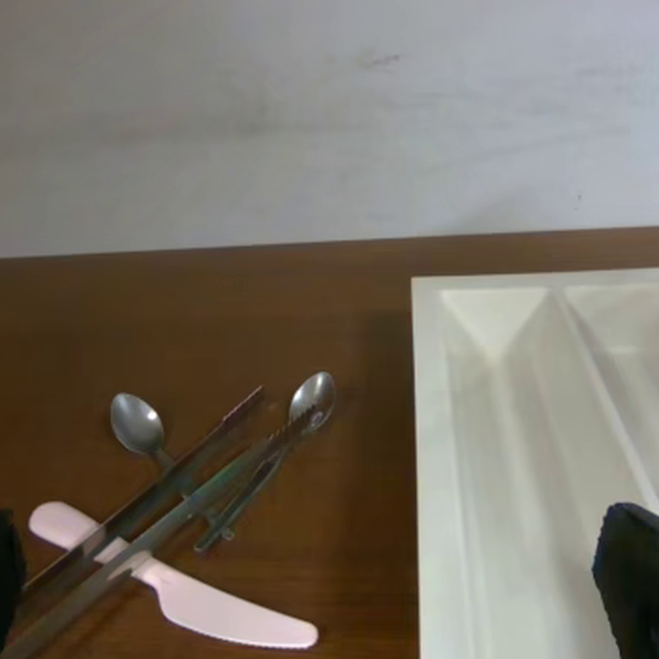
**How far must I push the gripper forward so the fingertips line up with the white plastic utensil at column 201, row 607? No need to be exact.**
12 cm

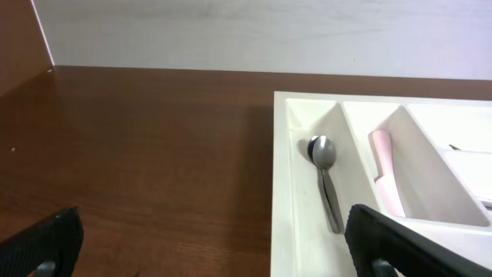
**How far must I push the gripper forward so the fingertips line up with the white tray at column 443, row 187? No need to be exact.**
16 cm

